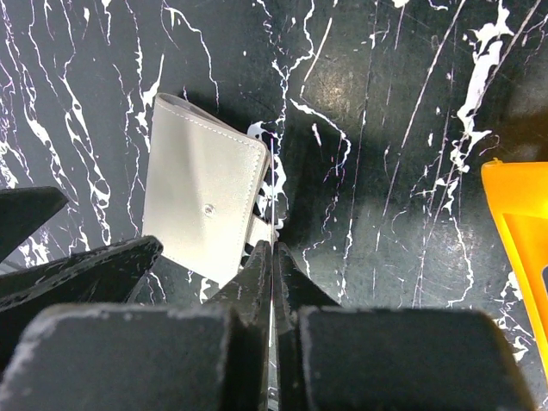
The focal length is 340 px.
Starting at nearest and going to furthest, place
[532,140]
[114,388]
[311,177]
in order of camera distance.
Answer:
[114,388], [532,140], [311,177]

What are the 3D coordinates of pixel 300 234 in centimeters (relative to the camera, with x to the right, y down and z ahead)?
(1.5, 1.7, 19.4)

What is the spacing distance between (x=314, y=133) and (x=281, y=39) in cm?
4.6

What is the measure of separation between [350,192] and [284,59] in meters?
0.07

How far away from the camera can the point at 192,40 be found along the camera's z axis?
0.18 m

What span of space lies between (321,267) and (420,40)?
123mm

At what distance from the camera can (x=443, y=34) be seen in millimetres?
128

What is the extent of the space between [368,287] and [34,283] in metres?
0.15

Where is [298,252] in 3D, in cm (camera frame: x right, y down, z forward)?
(1.4, 2.8, 19.9)

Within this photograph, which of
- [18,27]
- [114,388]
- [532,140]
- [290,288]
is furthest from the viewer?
[18,27]

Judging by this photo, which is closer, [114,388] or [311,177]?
[114,388]

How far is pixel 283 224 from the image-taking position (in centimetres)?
19.7

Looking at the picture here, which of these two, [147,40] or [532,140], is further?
[147,40]

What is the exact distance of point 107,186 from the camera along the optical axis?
265 millimetres

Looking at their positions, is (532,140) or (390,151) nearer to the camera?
(532,140)

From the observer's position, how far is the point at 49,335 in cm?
3.3

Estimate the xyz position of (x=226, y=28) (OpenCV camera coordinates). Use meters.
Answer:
(-0.024, -0.089, 0.170)

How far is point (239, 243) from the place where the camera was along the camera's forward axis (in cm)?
20.0

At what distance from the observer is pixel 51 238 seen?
34.4 centimetres

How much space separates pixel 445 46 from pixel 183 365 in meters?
0.14

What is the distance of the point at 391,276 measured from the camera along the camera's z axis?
0.18 m

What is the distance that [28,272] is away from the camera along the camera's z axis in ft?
0.40

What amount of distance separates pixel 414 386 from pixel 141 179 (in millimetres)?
242
